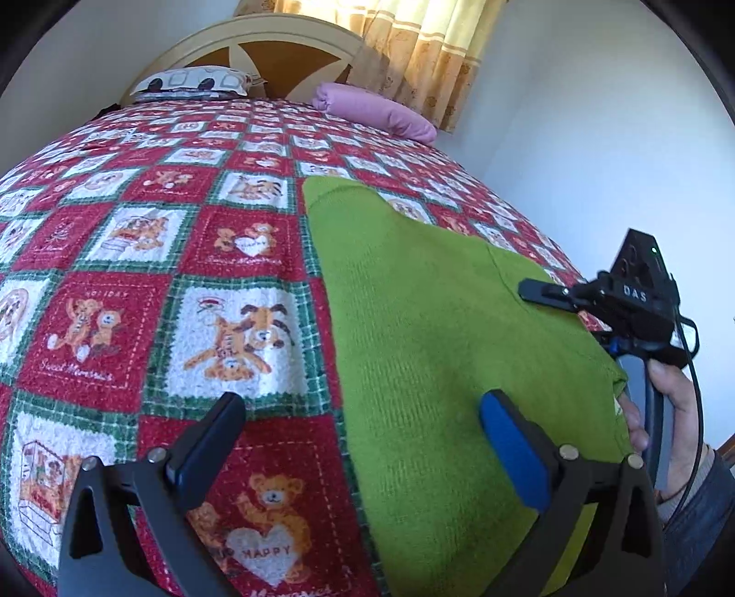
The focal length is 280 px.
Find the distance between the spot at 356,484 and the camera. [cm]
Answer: About 10.7 cm
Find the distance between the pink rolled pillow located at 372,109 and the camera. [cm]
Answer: About 94.3 cm
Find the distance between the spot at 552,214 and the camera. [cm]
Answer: About 137.0 cm
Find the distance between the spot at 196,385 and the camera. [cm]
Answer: About 11.3 cm
